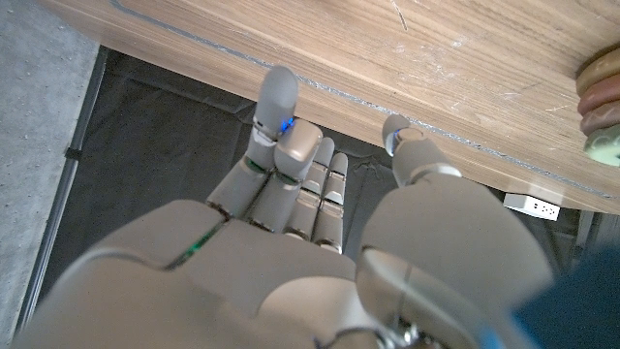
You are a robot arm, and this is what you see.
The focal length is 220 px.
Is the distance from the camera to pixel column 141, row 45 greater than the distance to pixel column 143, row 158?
no
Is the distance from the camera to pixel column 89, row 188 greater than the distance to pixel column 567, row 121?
yes
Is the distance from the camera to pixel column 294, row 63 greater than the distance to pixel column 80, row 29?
no
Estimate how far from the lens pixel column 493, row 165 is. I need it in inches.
roughly 20.2 inches
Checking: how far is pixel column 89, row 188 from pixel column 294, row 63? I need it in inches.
roughly 24.8 inches
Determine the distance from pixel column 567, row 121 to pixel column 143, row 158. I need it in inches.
roughly 32.4 inches
